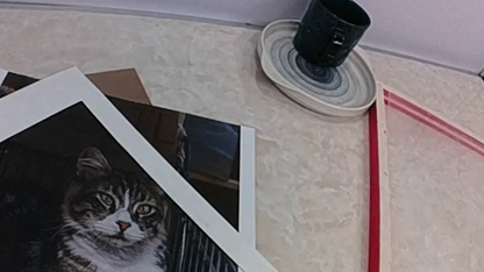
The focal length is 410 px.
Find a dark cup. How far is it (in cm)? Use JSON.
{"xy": [334, 24], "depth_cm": 51.4}
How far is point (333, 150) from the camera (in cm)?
49.7
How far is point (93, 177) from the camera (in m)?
0.358
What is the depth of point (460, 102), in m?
0.720
